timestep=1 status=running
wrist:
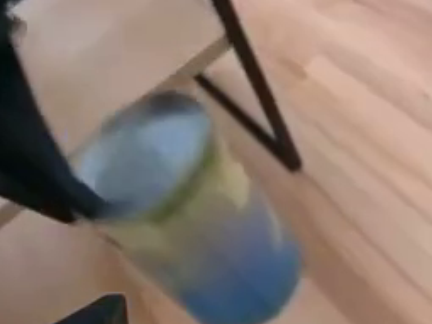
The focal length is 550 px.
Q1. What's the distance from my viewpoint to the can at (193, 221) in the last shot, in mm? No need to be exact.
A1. Estimated at 215 millimeters.

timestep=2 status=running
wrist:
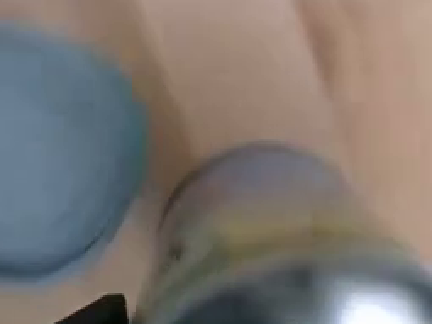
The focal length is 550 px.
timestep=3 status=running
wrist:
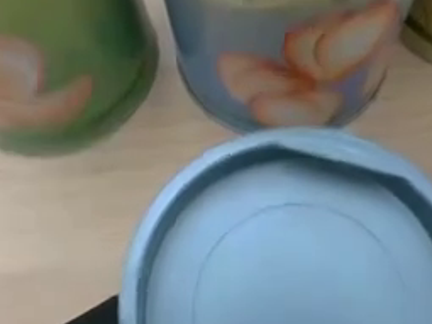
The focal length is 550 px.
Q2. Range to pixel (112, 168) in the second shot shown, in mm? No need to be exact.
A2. 136 millimeters.

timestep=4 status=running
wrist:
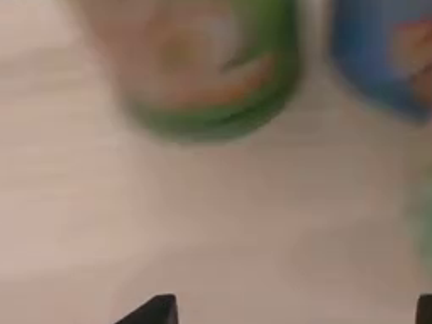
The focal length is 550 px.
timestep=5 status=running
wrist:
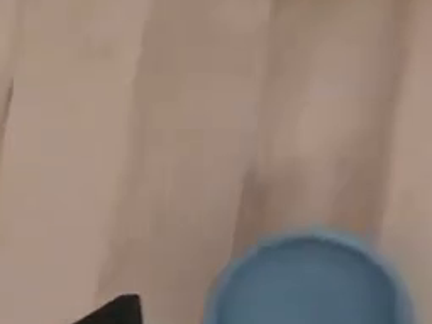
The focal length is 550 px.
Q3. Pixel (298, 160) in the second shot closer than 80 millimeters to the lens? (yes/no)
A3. No.

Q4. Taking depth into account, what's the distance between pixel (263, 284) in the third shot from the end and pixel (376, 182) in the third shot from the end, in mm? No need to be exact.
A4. 27 millimeters

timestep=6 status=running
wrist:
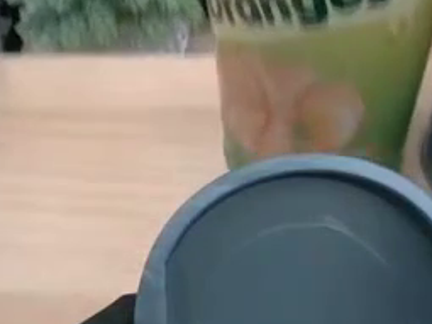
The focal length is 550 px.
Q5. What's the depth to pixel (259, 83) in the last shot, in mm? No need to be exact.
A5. Maybe 153 millimeters.

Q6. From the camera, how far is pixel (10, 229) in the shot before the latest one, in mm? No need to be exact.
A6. Somewhere near 200 millimeters.

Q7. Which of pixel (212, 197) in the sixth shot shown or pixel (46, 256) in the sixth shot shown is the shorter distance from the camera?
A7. That's pixel (212, 197) in the sixth shot shown.

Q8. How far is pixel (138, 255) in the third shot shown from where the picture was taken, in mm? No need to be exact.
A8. About 91 millimeters.

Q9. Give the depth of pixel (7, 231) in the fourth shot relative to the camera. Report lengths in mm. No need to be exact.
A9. I'd estimate 175 millimeters.

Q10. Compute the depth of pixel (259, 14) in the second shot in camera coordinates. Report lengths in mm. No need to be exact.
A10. Approximately 159 millimeters.

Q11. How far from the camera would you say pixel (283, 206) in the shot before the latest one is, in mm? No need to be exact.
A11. I'd estimate 189 millimeters.

